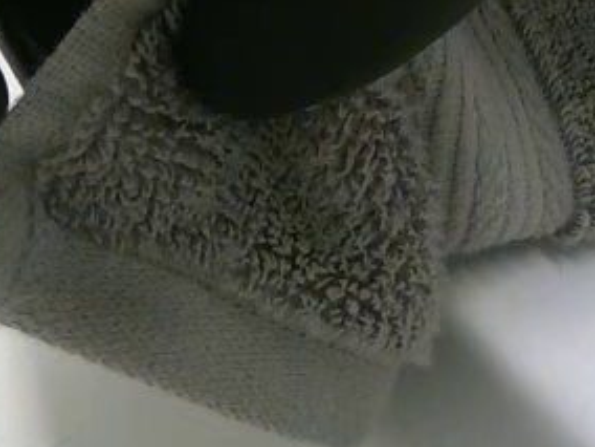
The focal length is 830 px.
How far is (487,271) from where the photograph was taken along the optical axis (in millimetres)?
180

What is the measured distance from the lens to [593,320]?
0.165 m

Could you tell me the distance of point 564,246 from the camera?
0.173 m

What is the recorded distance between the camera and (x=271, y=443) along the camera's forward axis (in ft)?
0.566

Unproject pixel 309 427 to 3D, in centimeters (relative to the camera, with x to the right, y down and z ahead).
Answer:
(0.1, 3.3, 14.0)

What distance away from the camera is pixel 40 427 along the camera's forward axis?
0.652ft

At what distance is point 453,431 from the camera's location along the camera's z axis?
0.160m

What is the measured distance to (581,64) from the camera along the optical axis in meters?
0.162

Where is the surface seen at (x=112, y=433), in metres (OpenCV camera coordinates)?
(-0.043, 0.048, 0.189)

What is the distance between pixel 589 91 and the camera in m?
0.162

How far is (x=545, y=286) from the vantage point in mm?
173
